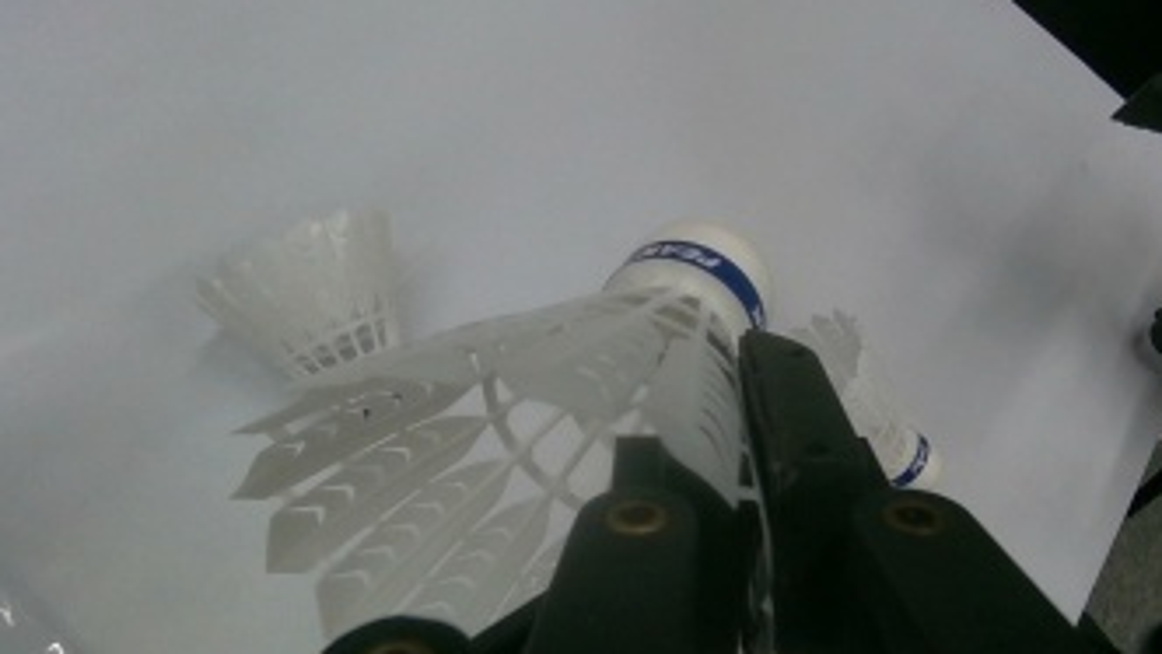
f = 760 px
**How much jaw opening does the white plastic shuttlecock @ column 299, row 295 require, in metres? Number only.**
0.051

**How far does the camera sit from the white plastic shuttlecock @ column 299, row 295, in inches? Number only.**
8.9

